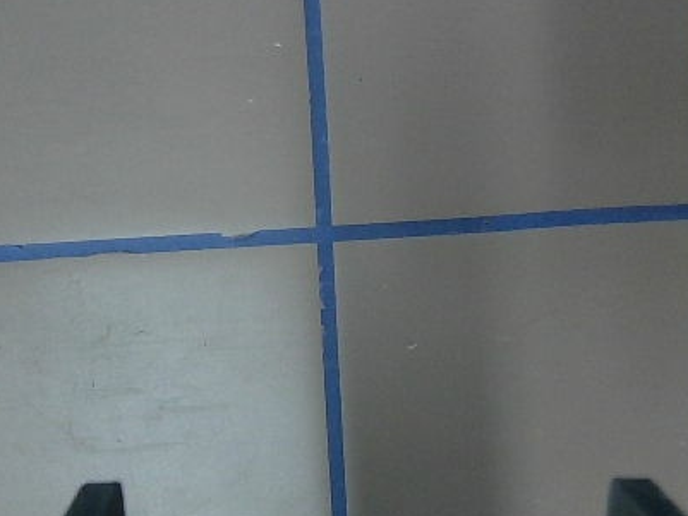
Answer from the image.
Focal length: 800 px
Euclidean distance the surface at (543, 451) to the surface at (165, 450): 0.240 metres.
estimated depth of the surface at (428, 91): 0.496 metres.
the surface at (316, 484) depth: 0.506 metres.
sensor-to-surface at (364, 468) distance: 0.506 metres.
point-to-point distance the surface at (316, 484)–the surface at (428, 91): 0.255 metres.
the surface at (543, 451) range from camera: 0.511 metres.
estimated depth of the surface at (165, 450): 0.500 metres.
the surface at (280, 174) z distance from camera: 0.495 metres.
